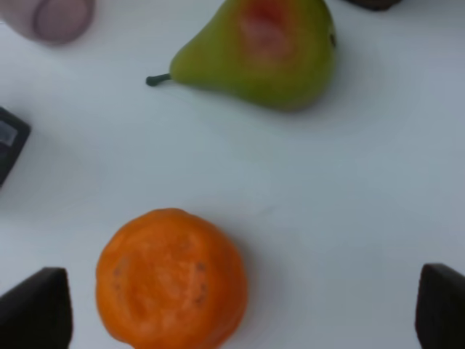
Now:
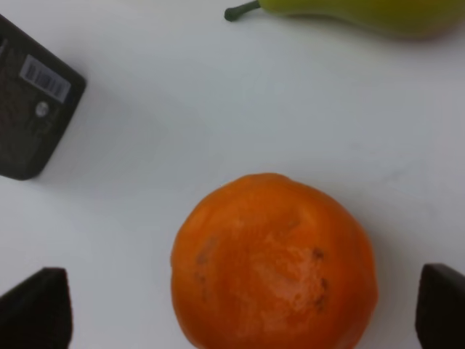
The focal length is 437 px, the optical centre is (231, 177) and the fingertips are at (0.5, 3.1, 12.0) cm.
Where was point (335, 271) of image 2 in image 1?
[210, 279]
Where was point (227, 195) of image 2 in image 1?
[138, 225]
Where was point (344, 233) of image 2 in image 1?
[219, 252]
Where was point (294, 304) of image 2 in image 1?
[182, 303]
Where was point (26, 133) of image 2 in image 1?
out of view
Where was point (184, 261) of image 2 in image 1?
[105, 273]
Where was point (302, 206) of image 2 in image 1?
[192, 233]
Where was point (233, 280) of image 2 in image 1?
[141, 287]
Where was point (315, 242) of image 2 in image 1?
[198, 259]
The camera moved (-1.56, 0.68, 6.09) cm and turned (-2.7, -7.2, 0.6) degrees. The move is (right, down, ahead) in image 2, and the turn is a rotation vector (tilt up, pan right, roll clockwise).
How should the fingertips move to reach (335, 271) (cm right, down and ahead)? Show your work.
In image 1: (210, 279)
Lens distortion: small
With the camera's turn undone = (210, 279) rotated by (2.7, 7.2, -0.6) degrees = (266, 258)
Shift in x = 266 - 335 = -69 px
Pixels from centre = 266 - 231 = 35 px
Depth = (focal length * move right - pixels from centre * move ahead) / shift = (437 * (-1.56) - 35 * 6.09) / (-69) = (-681.72 - 213.15) / (-69) = -894.87 / (-69) = 13.0 cm
Right of the camera = (x - centre x) * depth / focal length = (335 - 231) * 13.0 / 437 = 3.1 cm
Down from the camera = (y - centre y) * depth / focal length = (271 - 177) * 13.0 / 437 = 2.8 cm
From the fingertips = (right, down, depth) - fingertips = (3.1, 2.8, 13.0) - (0.5, 3.1, 12.0) = (2.6, -0.3, 1.0) cm
Between the fingers? maybe
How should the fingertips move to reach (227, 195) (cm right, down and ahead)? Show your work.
In image 1: (138, 225)
Lens distortion: small
With the camera's turn undone = (138, 225) rotated by (2.7, 7.2, -0.6) degrees = (195, 204)
Shift in x = 195 - 227 = -32 px
Pixels from centre = 195 - 231 = -36 px
Depth = (focal length * move right - pixels from centre * move ahead) / shift = (437 * (-1.56) - (-36) * 6.09) / (-32) = (-681.72 - (-219.24)) / (-32) = -462.48 / (-32) = 14.5 cm
Right of the camera = (x - centre x) * depth / focal length = (227 - 231) * 14.5 / 437 = -0.1 cm
Down from the camera = (y - centre y) * depth / focal length = (195 - 177) * 14.5 / 437 = 0.6 cm
From the fingertips = (right, down, depth) - fingertips = (-0.1, 0.6, 14.5) - (0.5, 3.1, 12.0) = (-0.6, -2.5, 2.5) cm
Between the fingers? no
